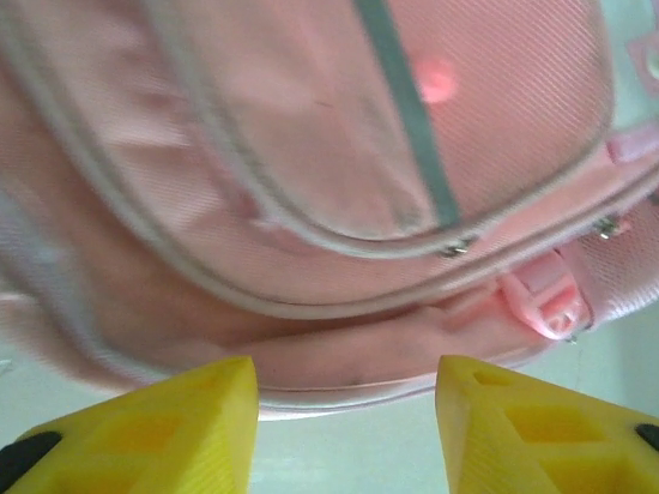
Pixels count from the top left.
(1) I need the approach-axis distance from the fingertips to the bag seen at 342,151.
Solution: Approx. 47mm
(2) Relative to the gripper's current aim, how far over and up or down is the bag seen at 342,151?
Solution: Left by 1mm, up by 32mm
